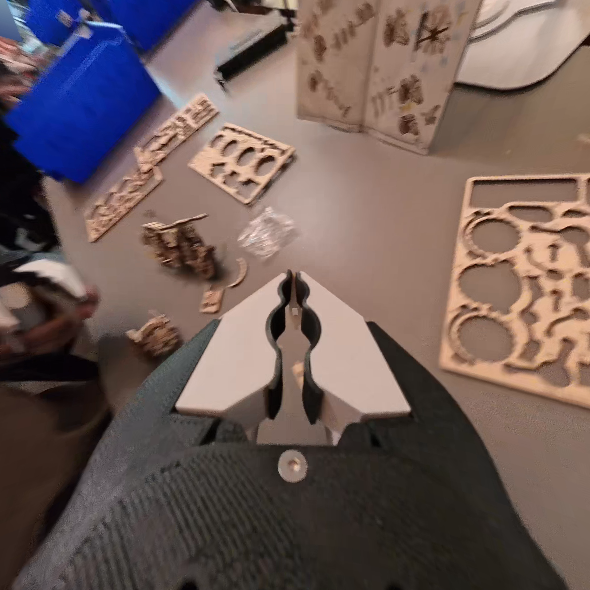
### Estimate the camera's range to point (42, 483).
24.1 cm.

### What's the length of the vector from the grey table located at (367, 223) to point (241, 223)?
Roughly 15.2 cm.

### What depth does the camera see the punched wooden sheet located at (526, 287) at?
The depth is 17.3 cm.

